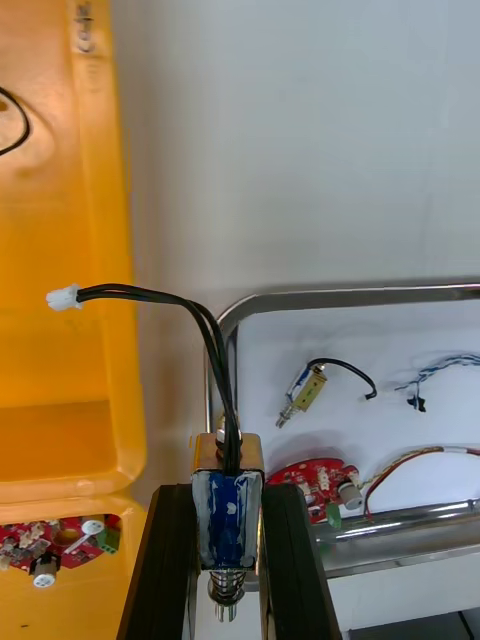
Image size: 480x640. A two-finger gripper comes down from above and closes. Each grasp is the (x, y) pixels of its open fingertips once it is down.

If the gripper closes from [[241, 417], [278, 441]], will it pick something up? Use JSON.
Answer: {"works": false, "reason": "misses"}

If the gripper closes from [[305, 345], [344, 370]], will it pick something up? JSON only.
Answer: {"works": false, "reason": "slips"}

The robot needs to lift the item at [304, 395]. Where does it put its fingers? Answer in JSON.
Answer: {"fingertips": [[282, 369], [317, 401]]}

